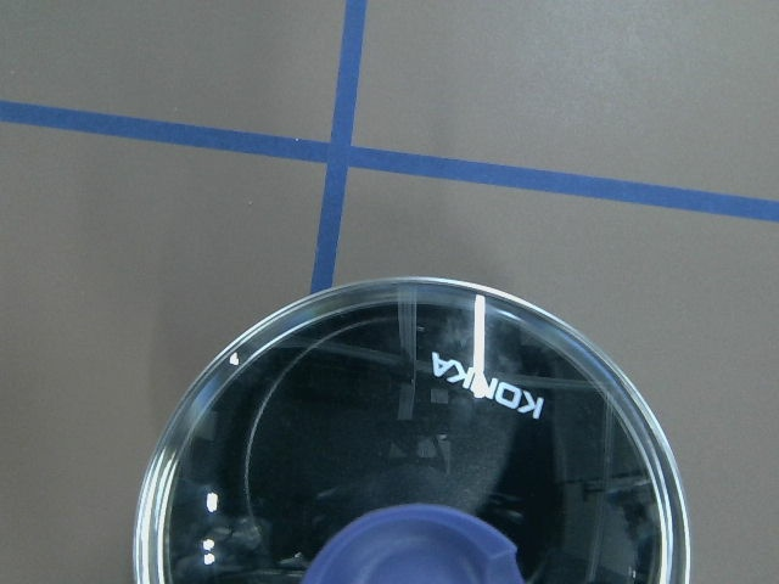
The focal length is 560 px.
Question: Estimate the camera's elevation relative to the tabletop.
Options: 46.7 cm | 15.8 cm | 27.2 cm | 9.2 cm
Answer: 27.2 cm

